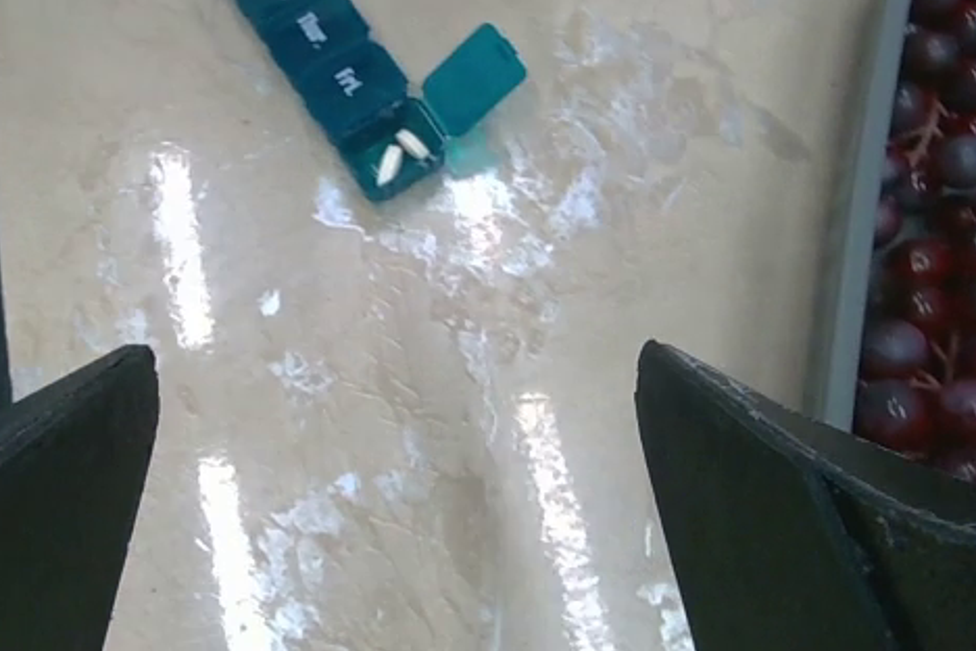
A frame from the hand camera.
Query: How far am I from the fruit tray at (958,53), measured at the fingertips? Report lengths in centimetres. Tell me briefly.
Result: 27.5 cm, roughly.
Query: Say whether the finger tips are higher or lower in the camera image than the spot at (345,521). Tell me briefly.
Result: The finger tips are higher in the camera image.
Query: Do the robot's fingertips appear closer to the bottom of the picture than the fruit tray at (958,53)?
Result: Yes.
